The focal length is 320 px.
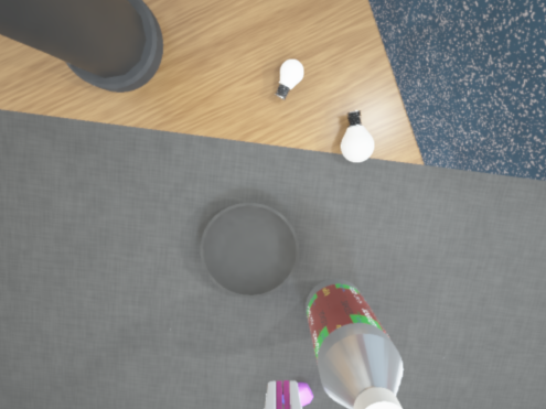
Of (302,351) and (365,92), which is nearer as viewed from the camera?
(365,92)

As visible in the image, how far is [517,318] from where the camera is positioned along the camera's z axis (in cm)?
35.5

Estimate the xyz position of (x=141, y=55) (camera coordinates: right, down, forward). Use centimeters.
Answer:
(-11.7, -13.2, 29.9)

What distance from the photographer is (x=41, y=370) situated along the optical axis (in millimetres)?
366

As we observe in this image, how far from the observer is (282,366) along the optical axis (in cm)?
36.5

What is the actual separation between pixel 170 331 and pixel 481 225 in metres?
0.360

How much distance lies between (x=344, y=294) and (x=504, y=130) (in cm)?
57.9

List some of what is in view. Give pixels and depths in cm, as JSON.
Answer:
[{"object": "bottle", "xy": [356, 358], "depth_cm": 22.4}, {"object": "bulb", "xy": [356, 139], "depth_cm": 29.9}]

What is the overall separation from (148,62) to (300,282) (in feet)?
0.859

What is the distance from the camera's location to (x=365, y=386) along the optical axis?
210 mm

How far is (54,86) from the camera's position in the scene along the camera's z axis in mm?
323

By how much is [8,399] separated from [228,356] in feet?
0.861

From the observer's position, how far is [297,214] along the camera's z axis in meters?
0.339

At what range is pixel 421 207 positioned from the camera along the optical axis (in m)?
0.338

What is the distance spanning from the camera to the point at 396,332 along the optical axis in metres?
0.358

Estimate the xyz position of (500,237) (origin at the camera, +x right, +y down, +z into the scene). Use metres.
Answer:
(0.246, 0.036, 0.342)
